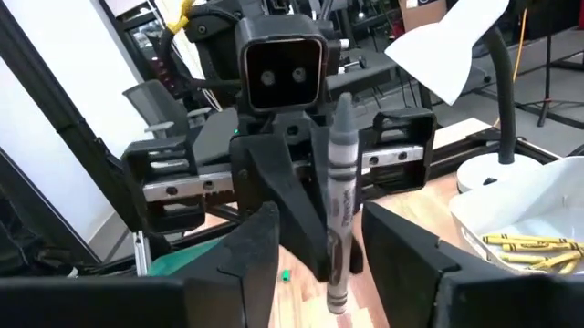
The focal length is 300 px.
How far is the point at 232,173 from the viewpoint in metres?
0.159

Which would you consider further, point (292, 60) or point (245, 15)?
point (245, 15)

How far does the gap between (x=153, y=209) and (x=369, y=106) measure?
335.5 cm

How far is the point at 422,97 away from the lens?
8.523 feet

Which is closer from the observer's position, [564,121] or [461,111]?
[564,121]

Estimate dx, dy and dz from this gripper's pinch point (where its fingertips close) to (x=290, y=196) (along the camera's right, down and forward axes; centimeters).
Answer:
(-1.4, -0.4, 2.3)

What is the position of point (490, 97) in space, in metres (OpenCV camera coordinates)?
(1.738, -0.594, 2.646)

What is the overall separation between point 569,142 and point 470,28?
6.540ft

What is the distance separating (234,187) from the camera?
0.162 meters

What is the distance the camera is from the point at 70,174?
8.407ft

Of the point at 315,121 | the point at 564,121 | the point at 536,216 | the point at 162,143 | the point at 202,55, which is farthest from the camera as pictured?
the point at 564,121

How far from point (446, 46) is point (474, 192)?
201 millimetres

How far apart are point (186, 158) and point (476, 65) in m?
3.700

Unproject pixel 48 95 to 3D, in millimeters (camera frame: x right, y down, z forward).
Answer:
(-386, -106, 454)

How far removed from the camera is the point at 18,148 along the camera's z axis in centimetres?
216.0

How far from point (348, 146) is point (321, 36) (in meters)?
0.098

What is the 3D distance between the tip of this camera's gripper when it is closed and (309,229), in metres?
0.014

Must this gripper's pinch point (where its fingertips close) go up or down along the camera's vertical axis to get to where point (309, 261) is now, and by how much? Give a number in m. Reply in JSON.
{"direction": "down", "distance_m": 0.021}

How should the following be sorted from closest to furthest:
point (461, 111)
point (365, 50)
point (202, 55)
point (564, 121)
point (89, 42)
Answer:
point (202, 55) < point (365, 50) < point (564, 121) < point (461, 111) < point (89, 42)

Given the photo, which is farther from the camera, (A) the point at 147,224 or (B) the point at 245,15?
(B) the point at 245,15

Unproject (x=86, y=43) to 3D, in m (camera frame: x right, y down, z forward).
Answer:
(-1.996, -1.137, 2.759)

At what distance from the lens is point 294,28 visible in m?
0.162

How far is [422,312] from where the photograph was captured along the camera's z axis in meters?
0.066

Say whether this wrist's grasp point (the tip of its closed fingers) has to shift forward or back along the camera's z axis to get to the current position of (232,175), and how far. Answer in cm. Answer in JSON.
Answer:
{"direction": "forward", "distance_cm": 5.0}

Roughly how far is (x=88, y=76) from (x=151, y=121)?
0.801m

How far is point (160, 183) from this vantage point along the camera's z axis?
16.4 centimetres

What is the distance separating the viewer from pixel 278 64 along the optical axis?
168 mm
